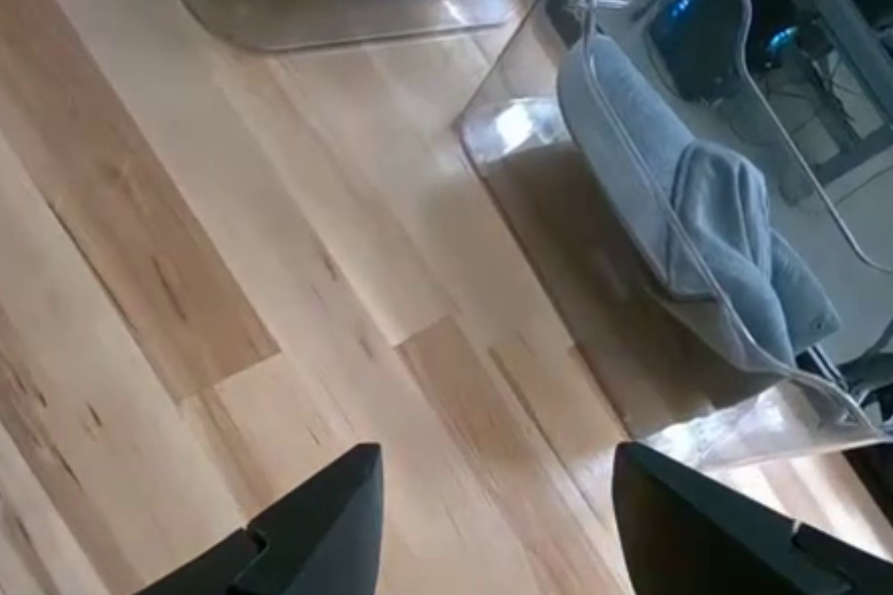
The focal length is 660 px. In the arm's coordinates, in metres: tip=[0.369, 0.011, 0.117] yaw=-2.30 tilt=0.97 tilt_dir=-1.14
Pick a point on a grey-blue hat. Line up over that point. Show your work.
Grey-blue hat: at (696, 214)
Where the gripper would land: (274, 580)
Gap right in the picture ≈ 0.149 m
Gap up in the picture ≈ 0.162 m
Picture right, in the arm's axes = (cos(yaw), sin(yaw)) = (cos(-2.30), sin(-2.30)) = (-0.666, -0.746)
Picture up, in the arm's axes = (-sin(yaw), cos(yaw)) = (0.746, -0.666)
Move = gap right * picture right + gap up * picture up = 0.149 * (-0.666, -0.746) + 0.162 * (0.746, -0.666) = (0.022, -0.219) m
Goal = tip + move = (0.369, 0.011) + (0.022, -0.219) = (0.391, -0.208) m
Distance to move = sqrt(0.022^2 + (-0.219)^2) = 0.220 m
Lined up to begin with (within 0.02 m)? 0.220 >= 0.02, so no
